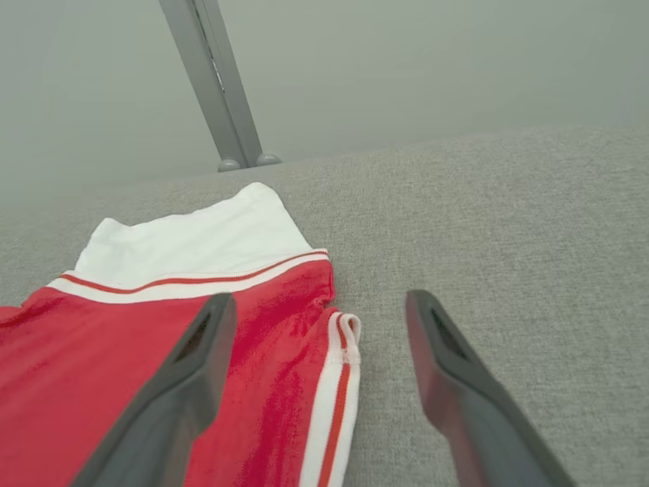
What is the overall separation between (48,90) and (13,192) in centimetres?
25.3

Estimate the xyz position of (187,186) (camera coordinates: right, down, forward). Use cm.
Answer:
(-11.8, -5.0, 36.6)

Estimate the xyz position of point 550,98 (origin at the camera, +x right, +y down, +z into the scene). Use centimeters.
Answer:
(29.9, -19.1, 58.6)

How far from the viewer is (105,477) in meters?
0.057

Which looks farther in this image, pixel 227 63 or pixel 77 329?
pixel 227 63

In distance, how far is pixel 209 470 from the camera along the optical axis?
144mm

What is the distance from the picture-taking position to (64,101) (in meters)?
0.658

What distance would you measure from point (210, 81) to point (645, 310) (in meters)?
0.594

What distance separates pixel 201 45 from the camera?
591 millimetres

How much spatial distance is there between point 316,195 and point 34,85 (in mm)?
604

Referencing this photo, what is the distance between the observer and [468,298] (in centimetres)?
19.5

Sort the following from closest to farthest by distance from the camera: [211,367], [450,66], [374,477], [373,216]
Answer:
1. [211,367]
2. [374,477]
3. [373,216]
4. [450,66]

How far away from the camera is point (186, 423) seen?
73 mm

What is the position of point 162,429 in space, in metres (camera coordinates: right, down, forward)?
(-0.026, 0.030, 0.067)

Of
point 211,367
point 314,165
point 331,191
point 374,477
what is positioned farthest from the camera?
point 314,165

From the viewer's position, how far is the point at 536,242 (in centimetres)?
21.7

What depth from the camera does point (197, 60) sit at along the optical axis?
0.605 meters

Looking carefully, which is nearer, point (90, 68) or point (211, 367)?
point (211, 367)

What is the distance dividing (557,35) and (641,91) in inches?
5.51

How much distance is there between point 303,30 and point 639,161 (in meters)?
0.435

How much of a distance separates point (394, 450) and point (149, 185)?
0.328 m

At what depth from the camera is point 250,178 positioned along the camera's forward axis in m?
0.352

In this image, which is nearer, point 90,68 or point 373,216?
point 373,216
